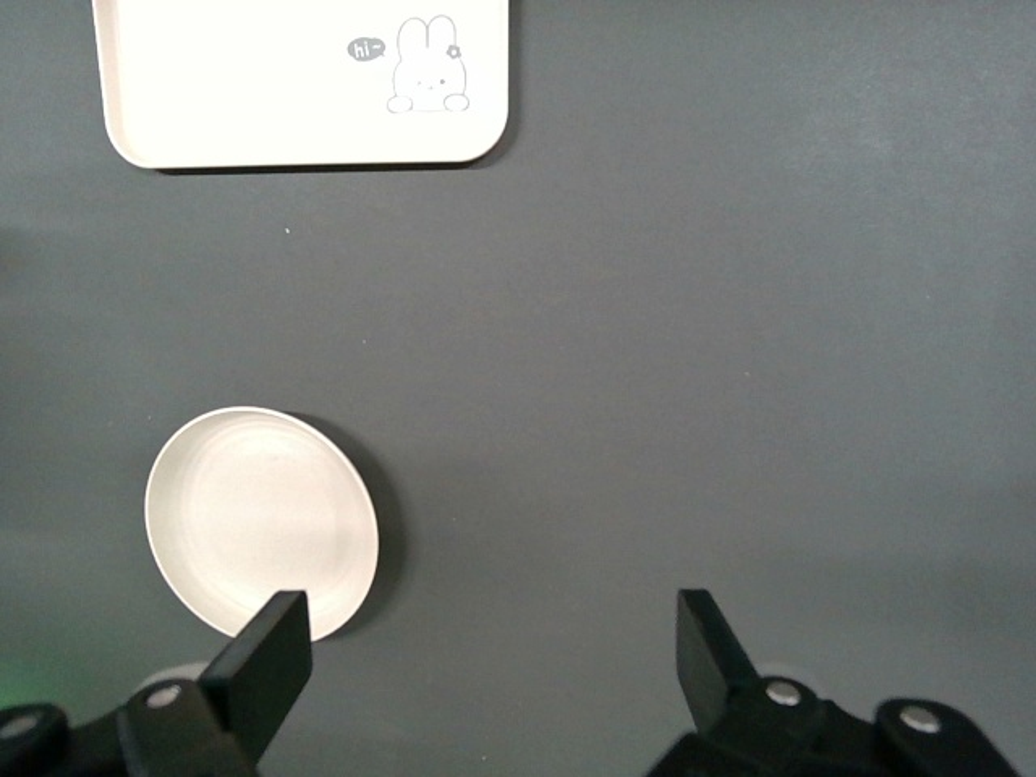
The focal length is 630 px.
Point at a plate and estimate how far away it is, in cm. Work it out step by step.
Location: (256, 509)
Opposite edges: (146, 515), (376, 529)
Apparent span = sqrt((376 - 146)^2 + (529 - 515)^2) = 230 px
Actual span: about 19.1 cm
Distance from the camera = focal length * actual span / apparent span = 630 * 19.1 / 230 = 52.3 cm
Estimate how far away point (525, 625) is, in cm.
49.7
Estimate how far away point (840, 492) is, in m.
0.442
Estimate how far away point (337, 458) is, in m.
0.485
